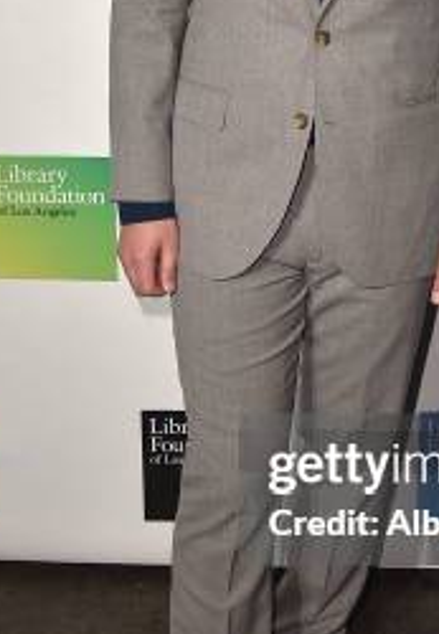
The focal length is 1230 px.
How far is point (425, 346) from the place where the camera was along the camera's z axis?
2.49 metres

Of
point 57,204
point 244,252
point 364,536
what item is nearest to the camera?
point 244,252

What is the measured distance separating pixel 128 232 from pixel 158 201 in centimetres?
7

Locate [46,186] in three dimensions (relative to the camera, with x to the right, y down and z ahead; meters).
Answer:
(-0.35, -0.26, 2.51)

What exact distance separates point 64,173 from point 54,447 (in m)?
0.60

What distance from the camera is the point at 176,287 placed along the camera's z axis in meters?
1.86

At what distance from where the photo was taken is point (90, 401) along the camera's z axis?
2.66m

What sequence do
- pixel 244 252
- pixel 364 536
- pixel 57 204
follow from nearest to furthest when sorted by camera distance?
pixel 244 252 → pixel 364 536 → pixel 57 204

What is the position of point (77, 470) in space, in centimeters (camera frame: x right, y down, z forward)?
(-30, 33, 272)

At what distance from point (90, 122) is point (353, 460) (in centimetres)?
92

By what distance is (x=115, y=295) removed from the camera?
2.58m

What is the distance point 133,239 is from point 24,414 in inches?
37.4

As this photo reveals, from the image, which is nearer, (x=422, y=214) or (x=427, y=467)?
(x=422, y=214)

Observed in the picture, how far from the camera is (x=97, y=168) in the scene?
2.50m

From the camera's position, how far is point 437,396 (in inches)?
101

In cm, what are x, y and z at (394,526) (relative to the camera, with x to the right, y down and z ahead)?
(38, 45, 270)

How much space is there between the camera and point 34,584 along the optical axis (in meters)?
2.75

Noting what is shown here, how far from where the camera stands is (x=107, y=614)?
262cm

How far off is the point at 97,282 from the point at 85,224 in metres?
0.13

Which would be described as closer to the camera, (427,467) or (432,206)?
(432,206)

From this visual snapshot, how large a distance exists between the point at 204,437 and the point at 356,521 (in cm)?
38

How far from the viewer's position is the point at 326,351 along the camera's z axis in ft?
6.27
